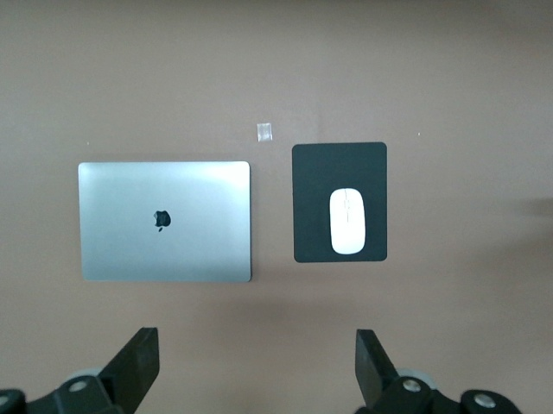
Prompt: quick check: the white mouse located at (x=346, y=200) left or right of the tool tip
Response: right

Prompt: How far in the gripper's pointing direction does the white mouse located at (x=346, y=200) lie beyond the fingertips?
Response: approx. 16.3 inches

